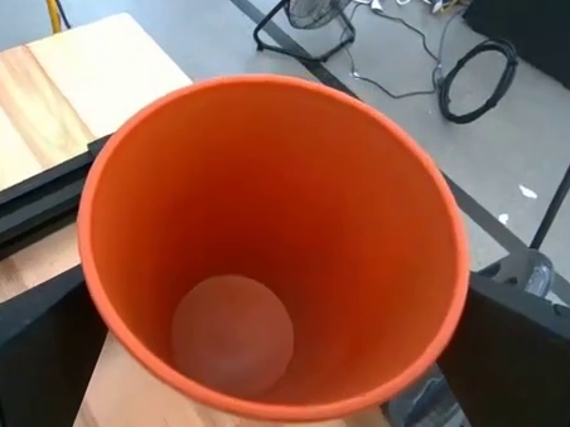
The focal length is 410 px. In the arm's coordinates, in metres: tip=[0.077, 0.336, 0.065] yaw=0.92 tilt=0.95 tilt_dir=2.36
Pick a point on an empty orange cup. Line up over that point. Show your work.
Empty orange cup: at (262, 287)
Where the gripper would land: (230, 333)
Offset right in the picture ~ 0.013 m
Offset up in the picture ~ 0.017 m
Picture right, in the arm's axes = (cos(yaw), sin(yaw)) = (cos(0.92), sin(0.92)) = (0.606, 0.796)
Picture up, in the arm's axes = (-sin(yaw), cos(yaw)) = (-0.796, 0.606)
Move = offset right * picture right + offset up * picture up = 0.013 * (0.606, 0.796) + 0.017 * (-0.796, 0.606) = (-0.006, 0.021) m
New position = tip + move = (0.077, 0.336) + (-0.006, 0.021) = (0.071, 0.357) m
Distance to move = sqrt((-0.006)**2 + 0.021**2) = 0.022 m
Already lined up (within 0.02 m)? 0.022 >= 0.02, so no
